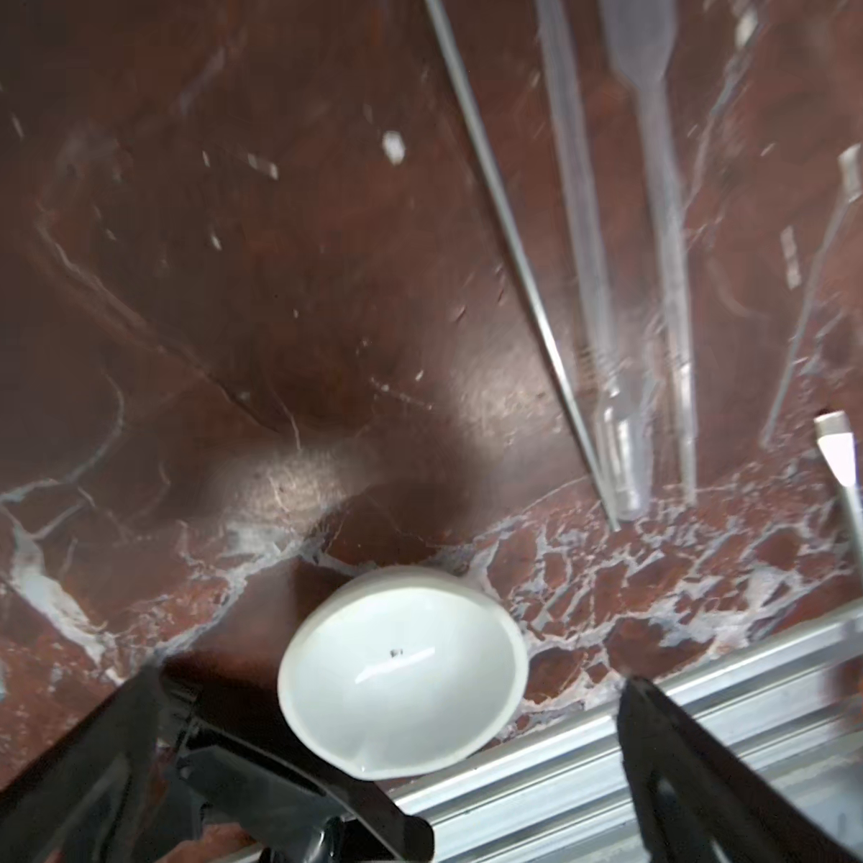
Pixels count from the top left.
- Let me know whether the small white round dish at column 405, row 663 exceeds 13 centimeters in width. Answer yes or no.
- No.
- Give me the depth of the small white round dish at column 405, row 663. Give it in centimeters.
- It's about 14.5 centimeters away.
